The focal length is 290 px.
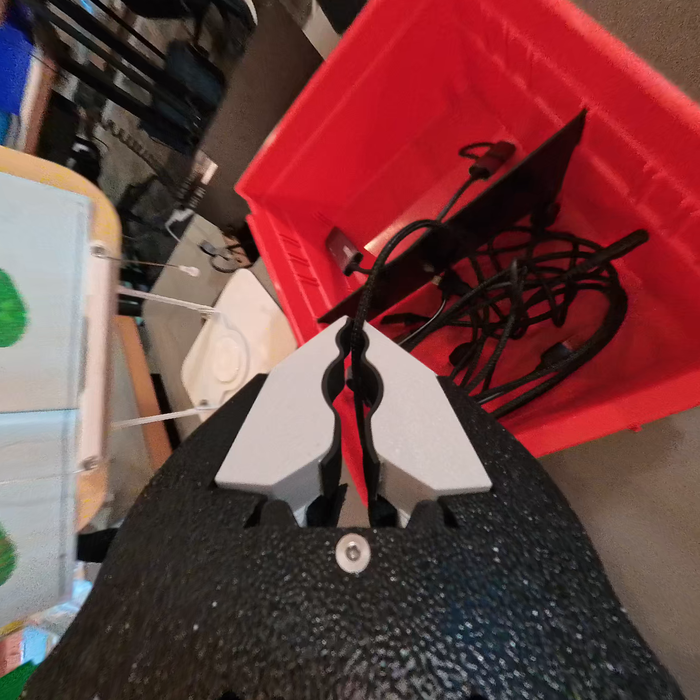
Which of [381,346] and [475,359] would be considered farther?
[475,359]

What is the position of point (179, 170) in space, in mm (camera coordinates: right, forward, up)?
(-1143, 1969, 1206)

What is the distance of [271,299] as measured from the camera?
378 millimetres

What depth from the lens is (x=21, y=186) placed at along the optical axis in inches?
9.68

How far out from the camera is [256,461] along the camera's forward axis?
0.225ft

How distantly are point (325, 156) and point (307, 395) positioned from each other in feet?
0.834

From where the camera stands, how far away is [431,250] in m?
0.204

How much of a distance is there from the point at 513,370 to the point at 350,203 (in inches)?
9.00

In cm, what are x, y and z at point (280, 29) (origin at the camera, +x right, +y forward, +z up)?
(-7.5, 32.0, 34.9)

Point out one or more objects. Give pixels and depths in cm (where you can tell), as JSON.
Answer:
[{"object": "black braided cable", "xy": [373, 280]}, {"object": "small dark adapter", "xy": [341, 248], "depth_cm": 26.9}, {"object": "red bin", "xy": [378, 113], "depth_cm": 24.6}]

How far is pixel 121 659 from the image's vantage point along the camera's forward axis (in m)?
0.039

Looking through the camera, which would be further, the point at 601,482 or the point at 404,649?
the point at 601,482

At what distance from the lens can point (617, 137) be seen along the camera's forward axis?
0.142 m

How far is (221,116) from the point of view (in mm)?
361

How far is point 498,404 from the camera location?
22.3 cm

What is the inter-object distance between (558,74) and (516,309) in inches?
4.84

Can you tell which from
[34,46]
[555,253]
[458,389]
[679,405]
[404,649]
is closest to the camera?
[404,649]

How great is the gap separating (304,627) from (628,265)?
0.258 m
